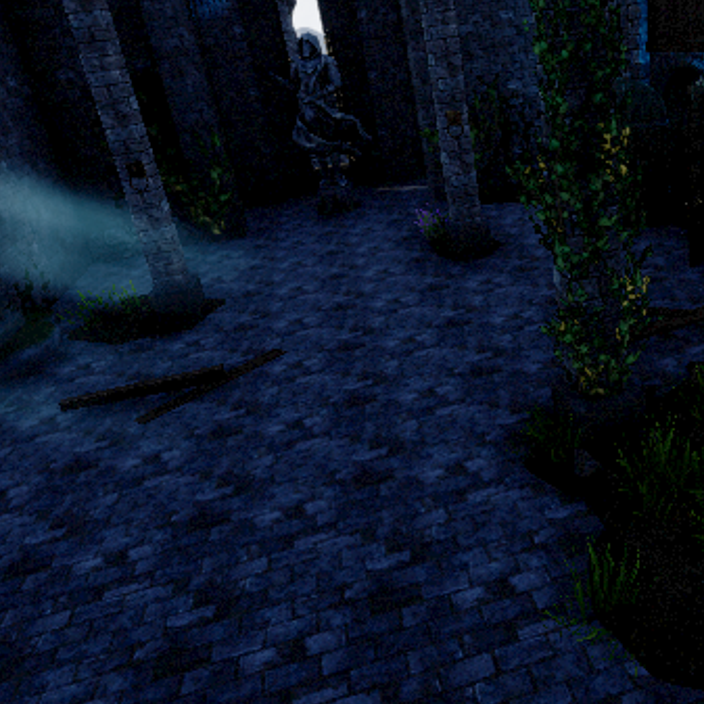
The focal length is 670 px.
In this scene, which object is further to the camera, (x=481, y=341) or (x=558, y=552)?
(x=481, y=341)

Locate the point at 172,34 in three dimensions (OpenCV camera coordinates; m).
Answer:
(-3.53, -6.50, 13.86)

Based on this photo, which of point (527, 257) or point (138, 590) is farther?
point (527, 257)

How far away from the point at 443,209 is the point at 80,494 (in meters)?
9.86

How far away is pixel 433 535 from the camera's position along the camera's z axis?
222 inches

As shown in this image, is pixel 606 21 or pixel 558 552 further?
pixel 558 552

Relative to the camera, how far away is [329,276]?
12.1 meters

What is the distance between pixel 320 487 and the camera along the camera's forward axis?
660cm

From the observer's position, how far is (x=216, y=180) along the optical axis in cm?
1505

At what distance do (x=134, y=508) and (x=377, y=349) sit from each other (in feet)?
11.2

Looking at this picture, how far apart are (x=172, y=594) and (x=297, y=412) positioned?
2577 mm

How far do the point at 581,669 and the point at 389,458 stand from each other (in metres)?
2.89

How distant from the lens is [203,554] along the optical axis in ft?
20.2

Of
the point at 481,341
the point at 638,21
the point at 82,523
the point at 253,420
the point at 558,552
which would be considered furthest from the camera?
the point at 638,21

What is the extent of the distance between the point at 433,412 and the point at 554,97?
145 inches

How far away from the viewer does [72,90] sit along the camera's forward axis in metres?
14.5

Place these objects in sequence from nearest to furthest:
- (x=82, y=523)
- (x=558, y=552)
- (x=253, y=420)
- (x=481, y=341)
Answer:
(x=558, y=552)
(x=82, y=523)
(x=253, y=420)
(x=481, y=341)

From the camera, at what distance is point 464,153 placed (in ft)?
35.3

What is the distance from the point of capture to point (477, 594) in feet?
16.4

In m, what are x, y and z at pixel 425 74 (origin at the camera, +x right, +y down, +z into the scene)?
(1.67, -6.25, 14.36)

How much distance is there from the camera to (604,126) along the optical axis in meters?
4.77

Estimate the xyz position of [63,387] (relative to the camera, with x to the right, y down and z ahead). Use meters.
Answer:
(-3.74, 0.39, 10.01)

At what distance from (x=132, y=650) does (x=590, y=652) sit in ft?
10.6
